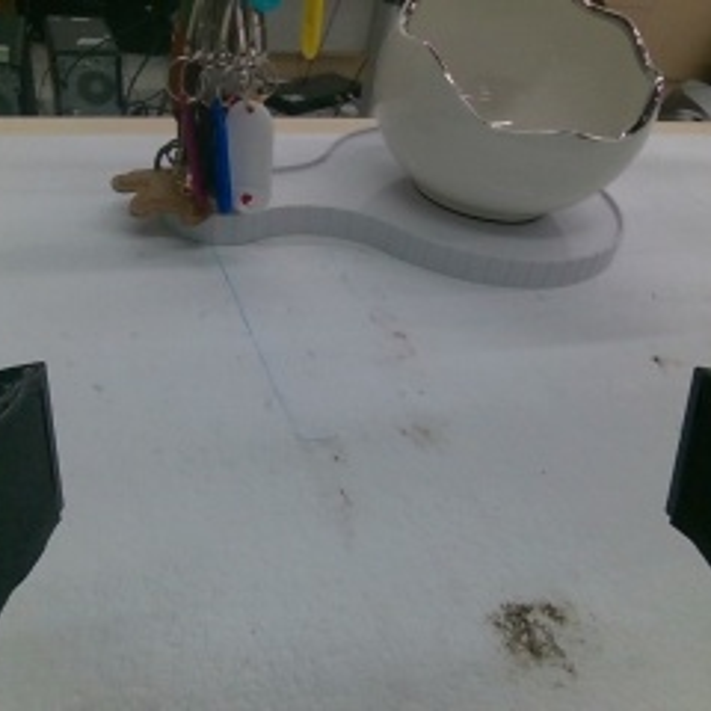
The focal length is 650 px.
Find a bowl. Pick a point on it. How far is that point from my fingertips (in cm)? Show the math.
Where the fingertips would meet: pixel (354, 398), depth ≈ 11.4 cm
Bowl: pixel (513, 111), depth ≈ 36.8 cm
Forward = object depth − fingertip depth = 36.8 − 11.4 = 25.4 cm
Right of the fingertips ≈ 11.3 cm
Down from the fingertips ≈ -14.8 cm
Straight-line distance = √(forward² + right² + down²) = √(25.4² + 11.3² + (-14.8)²) = 31.5 cm
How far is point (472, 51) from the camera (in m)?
0.351
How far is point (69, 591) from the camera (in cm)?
16.6
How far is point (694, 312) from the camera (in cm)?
31.3
